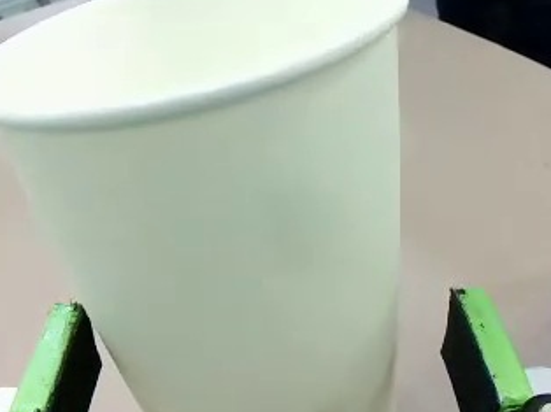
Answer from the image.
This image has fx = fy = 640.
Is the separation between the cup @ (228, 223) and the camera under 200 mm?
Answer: Yes
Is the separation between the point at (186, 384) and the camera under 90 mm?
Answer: No
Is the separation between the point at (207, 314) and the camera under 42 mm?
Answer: No
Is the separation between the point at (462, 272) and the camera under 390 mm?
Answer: Yes
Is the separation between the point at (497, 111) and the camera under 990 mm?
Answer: Yes
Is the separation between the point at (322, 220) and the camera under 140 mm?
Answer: Yes
